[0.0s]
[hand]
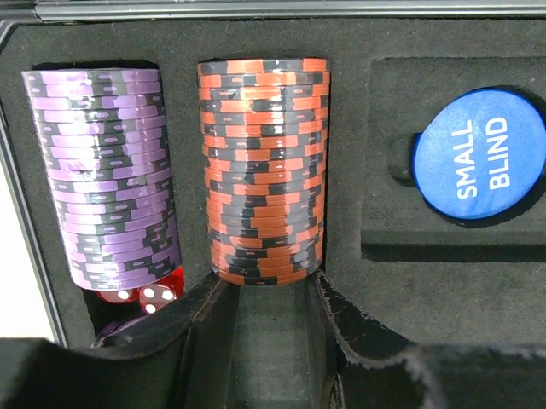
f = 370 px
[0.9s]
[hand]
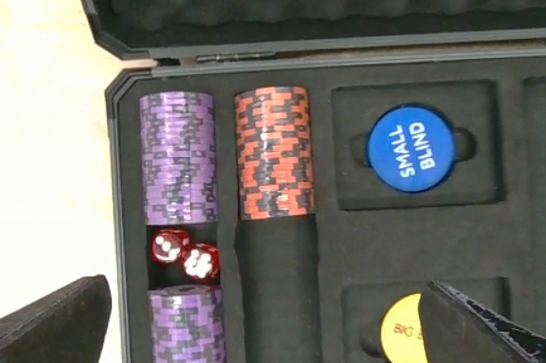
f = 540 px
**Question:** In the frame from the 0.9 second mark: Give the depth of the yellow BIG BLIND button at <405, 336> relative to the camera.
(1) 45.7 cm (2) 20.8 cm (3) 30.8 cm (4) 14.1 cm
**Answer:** (3)

